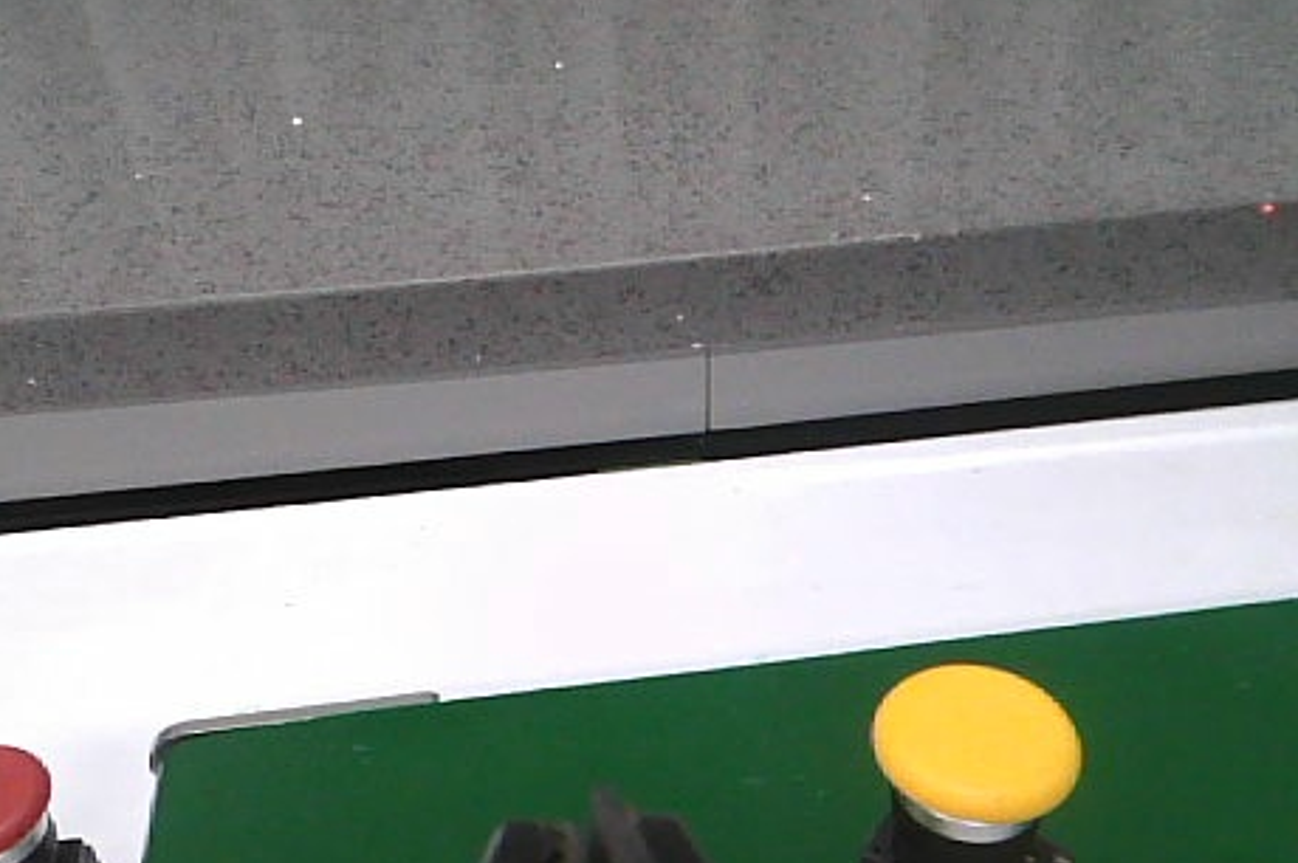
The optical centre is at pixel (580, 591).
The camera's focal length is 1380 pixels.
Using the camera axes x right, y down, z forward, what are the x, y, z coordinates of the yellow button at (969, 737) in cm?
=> 7.5, 2.8, 26.9
